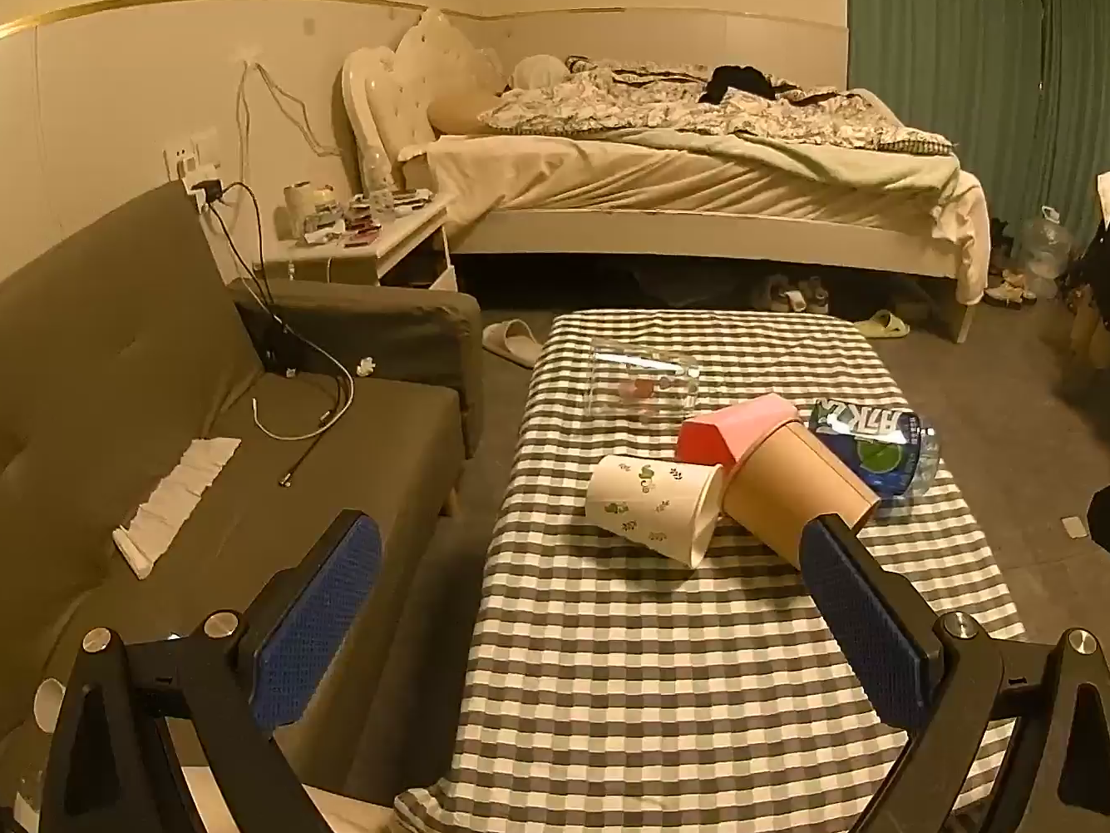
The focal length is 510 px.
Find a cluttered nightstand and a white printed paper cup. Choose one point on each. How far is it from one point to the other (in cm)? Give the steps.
Cluttered nightstand: at (411, 235), depth ≈ 122.9 cm
White printed paper cup: at (660, 505), depth ≈ 31.5 cm
Difference across the image ≈ 66.2 cm
Depth difference = 122.9 − 31.5 = 91.4 cm
Distance = √(difference across the image² + depth difference²) = √(66.2² + 91.4²) = 112.9 cm
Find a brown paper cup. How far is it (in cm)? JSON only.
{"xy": [790, 483], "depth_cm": 30.8}
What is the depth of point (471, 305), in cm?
88.6
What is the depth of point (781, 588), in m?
0.315
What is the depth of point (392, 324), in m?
0.879
